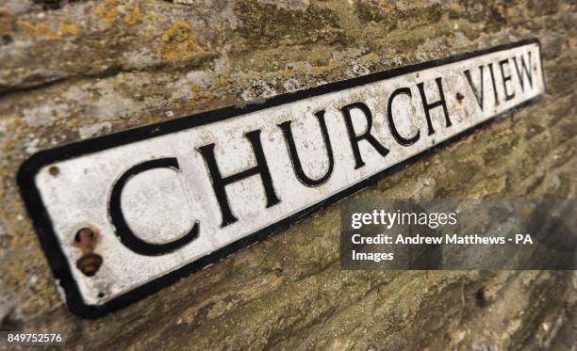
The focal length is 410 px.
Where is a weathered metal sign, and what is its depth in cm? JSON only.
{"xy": [248, 167], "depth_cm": 58.0}
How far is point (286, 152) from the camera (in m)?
0.618
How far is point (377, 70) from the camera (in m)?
0.766
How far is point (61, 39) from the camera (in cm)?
45.9
